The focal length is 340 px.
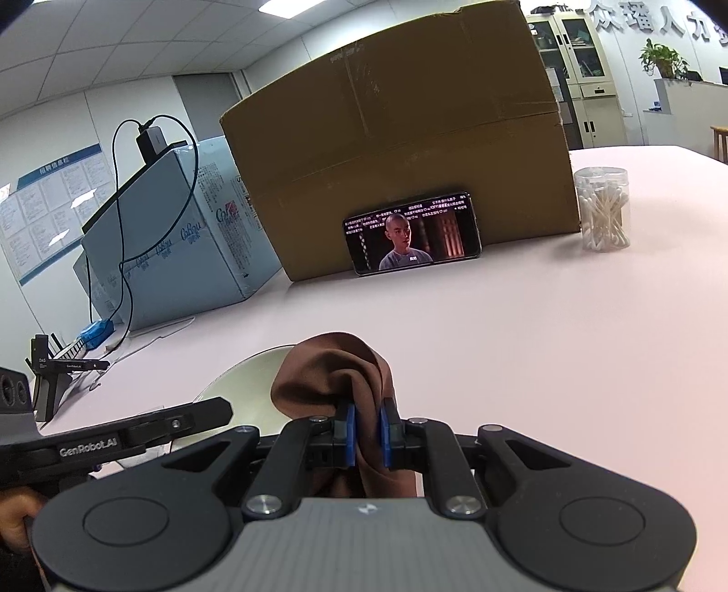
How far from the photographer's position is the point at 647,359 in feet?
0.55

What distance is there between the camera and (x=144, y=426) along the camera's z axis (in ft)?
0.51

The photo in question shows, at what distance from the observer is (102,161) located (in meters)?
2.11

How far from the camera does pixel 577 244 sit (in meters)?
0.32

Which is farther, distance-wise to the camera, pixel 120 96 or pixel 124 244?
pixel 120 96

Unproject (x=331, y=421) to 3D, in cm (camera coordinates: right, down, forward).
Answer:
(-1.0, 3.2, 10.5)

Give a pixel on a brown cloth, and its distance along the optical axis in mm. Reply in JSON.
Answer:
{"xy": [336, 378], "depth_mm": 127}

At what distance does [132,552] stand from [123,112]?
3.79 m

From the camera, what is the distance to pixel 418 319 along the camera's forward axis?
0.32 m

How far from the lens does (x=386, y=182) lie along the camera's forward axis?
0.40 metres

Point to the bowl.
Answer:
(248, 387)

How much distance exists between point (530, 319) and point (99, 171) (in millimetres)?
3370

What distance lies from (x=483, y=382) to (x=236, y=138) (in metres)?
0.47

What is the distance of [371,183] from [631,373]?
35.9 centimetres

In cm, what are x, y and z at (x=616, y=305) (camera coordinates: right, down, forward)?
(20.5, -1.3, 22.2)

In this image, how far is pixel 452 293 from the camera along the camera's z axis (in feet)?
1.11

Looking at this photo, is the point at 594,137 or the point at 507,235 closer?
the point at 507,235

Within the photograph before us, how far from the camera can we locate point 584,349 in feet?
0.67

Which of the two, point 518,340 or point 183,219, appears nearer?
point 518,340
